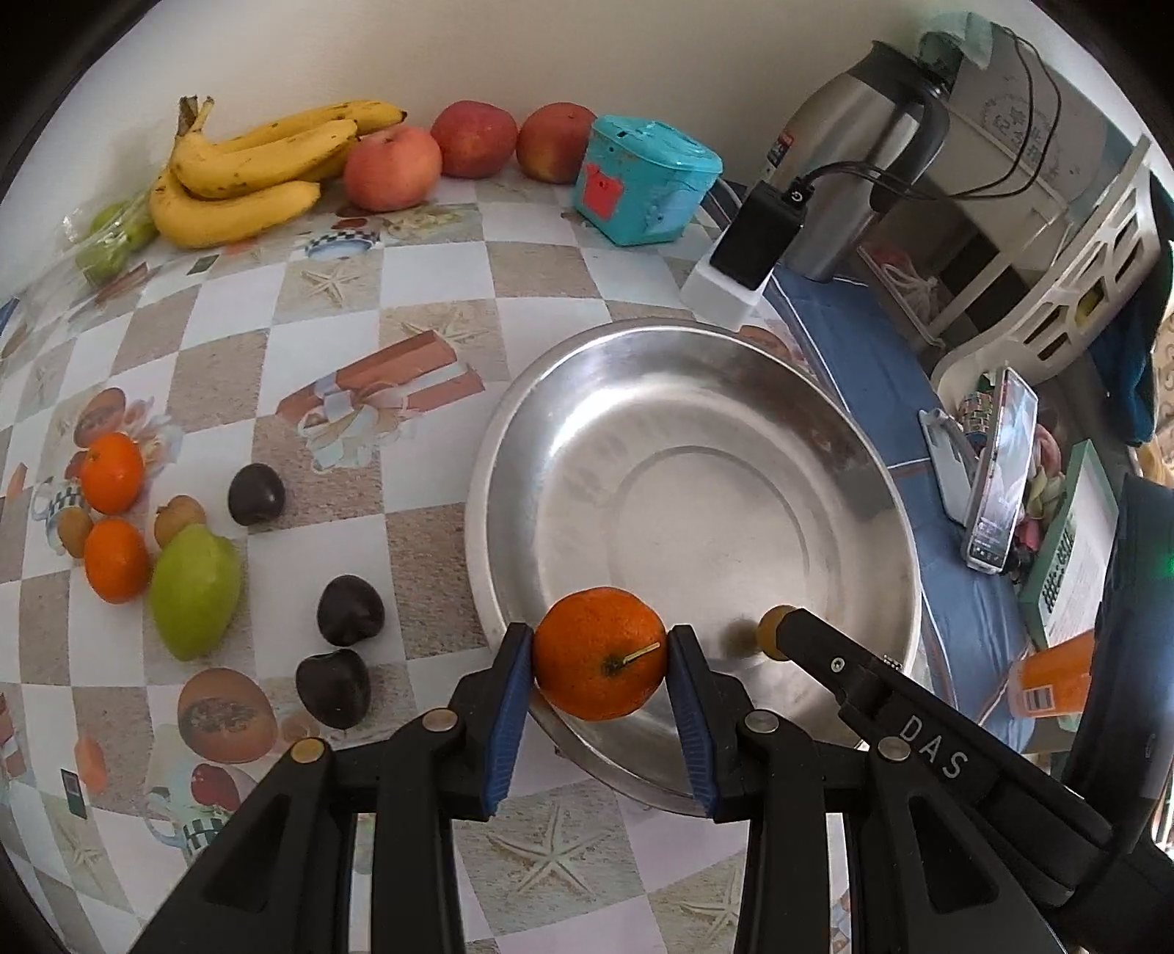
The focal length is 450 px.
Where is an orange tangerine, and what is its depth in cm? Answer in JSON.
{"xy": [598, 653], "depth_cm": 10.8}
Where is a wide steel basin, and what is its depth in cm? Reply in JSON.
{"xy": [696, 470], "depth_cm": 22.5}
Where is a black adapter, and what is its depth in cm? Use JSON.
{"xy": [755, 235], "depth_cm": 22.3}
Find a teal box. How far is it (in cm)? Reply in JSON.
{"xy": [646, 180], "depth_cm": 23.2}
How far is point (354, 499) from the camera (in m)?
0.17
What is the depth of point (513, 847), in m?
0.14
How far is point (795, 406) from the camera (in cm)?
24.0
